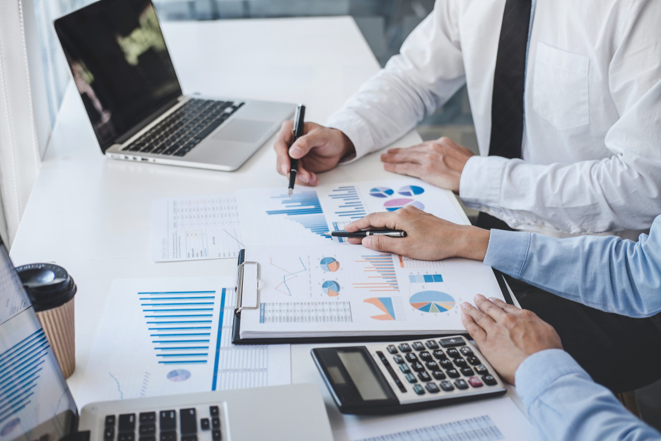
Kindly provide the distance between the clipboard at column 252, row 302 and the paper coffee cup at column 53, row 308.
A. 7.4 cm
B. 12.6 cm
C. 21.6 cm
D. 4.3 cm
C.
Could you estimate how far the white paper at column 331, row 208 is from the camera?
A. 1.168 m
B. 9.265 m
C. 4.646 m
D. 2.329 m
A.
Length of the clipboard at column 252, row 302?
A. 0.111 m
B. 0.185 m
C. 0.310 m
C.
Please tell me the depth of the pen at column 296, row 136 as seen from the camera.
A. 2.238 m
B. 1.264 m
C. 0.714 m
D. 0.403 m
B.
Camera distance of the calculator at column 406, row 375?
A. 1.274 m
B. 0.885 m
B.
